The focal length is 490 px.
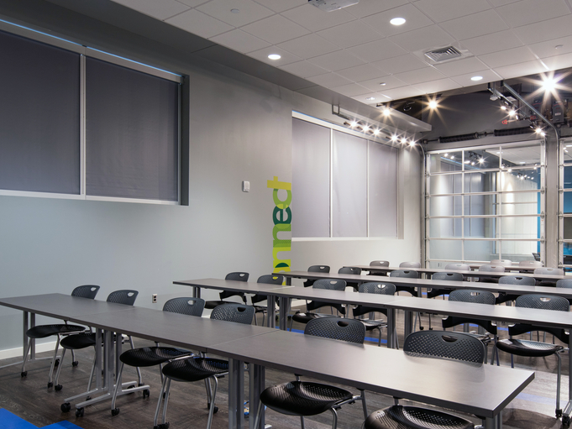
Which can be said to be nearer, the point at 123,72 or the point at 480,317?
the point at 480,317

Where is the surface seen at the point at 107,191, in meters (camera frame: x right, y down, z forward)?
(-2.40, -0.30, 6.76)

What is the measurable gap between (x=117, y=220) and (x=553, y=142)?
9.76 metres

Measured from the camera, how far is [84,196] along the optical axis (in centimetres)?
649

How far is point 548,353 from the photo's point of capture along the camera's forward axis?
13.0ft

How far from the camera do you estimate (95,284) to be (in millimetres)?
6493

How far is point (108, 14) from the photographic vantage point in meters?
6.32

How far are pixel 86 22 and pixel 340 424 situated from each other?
577 cm

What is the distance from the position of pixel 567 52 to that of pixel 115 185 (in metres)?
6.24

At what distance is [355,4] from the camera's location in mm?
4991

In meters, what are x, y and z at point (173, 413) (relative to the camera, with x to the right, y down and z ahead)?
(-0.89, 1.59, 3.91)

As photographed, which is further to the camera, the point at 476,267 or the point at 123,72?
the point at 476,267

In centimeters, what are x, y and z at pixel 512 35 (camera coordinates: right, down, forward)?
(270, -212, 565)

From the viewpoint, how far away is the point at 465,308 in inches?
170

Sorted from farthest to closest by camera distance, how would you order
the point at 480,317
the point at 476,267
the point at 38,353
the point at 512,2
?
the point at 476,267, the point at 38,353, the point at 512,2, the point at 480,317

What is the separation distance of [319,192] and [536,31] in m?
5.52

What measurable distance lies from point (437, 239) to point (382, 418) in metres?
11.3

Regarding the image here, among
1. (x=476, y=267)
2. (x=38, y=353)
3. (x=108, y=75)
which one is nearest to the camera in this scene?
(x=38, y=353)

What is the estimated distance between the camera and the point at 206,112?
7.85 meters

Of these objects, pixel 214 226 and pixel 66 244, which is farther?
pixel 214 226

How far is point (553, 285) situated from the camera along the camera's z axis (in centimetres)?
682

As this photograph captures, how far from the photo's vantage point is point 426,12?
5.15m

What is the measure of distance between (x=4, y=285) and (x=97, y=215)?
4.44 ft
